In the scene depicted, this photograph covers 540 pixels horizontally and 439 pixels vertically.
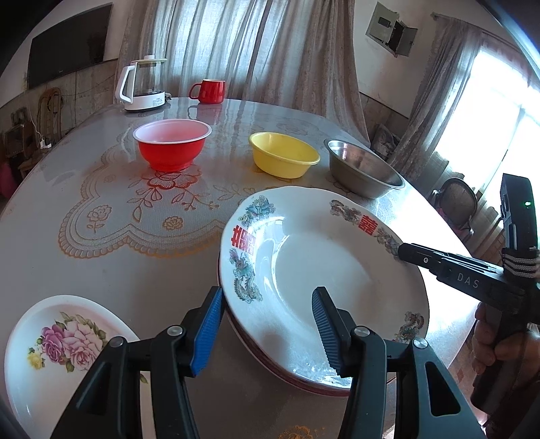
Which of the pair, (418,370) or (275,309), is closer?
(418,370)

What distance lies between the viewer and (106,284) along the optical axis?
0.131 meters

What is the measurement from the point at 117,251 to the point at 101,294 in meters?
0.046

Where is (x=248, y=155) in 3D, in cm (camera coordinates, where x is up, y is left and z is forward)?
(14.0, 3.5, 34.3)

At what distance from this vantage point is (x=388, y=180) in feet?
1.173

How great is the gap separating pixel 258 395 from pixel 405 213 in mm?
406

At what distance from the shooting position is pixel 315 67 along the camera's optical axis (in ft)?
4.310

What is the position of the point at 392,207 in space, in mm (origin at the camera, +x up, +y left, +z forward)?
(55, -244, 353)

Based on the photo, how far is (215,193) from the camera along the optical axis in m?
0.246

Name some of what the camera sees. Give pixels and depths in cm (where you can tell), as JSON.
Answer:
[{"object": "rose-patterned plate", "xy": [50, 338]}, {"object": "chair", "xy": [458, 202]}, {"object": "red-rimmed plate", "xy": [314, 388], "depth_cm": 8.9}, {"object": "glass kettle", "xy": [143, 84]}, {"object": "red mug", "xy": [210, 91], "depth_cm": 54.3}]

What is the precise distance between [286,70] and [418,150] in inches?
65.40

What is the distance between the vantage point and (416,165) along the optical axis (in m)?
1.833

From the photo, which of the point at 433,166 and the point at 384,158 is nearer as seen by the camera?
the point at 433,166

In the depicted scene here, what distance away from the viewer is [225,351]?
12.8cm

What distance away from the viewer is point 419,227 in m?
0.336

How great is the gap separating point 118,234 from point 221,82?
62.7cm

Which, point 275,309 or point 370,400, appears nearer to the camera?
point 370,400

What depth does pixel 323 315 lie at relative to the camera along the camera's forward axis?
9.6cm
